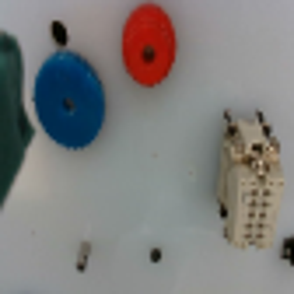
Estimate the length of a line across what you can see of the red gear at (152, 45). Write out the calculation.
Real span ≈ 5.2 cm
Edge pixels: (124, 45), (173, 45)
Apparent span = 173 - 124 = 49 px
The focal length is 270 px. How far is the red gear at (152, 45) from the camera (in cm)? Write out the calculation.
Distance from the camera = focal length × real span / apparent span = 270 × 5.2 / 49 = 28.7 cm
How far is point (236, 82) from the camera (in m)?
0.306
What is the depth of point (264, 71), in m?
0.299
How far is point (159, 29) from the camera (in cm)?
26.4
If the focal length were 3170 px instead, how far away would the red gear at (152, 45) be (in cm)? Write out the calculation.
Distance from the camera = focal length × real span / apparent span = 3170 × 5.2 / 49 = 336.4 cm
